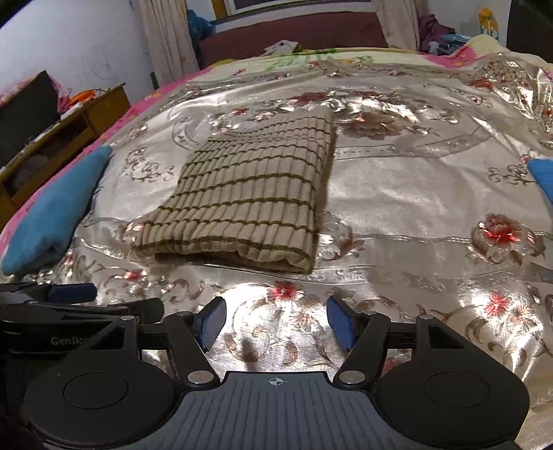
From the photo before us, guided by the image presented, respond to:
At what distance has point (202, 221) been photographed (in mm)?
238

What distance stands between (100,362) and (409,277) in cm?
20.1

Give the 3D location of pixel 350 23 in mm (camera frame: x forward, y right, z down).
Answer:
(1428, 567, -1684)

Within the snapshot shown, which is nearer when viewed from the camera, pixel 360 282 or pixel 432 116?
pixel 360 282

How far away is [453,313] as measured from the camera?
0.155m

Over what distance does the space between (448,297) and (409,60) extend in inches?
40.91

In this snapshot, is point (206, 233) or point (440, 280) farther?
point (206, 233)

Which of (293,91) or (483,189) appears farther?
(293,91)

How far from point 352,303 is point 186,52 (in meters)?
2.571

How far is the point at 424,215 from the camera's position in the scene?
9.17 inches

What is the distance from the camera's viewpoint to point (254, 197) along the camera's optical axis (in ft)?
0.793

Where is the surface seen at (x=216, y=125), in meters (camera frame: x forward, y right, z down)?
(0.493, -0.129, -0.239)

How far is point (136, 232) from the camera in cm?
29.7

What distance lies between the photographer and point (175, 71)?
1.918 metres

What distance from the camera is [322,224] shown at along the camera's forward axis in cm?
24.9

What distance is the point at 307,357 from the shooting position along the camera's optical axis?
157 millimetres

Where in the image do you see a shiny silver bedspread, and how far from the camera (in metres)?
(415, 194), 0.255 metres

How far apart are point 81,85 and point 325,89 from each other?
199.3cm
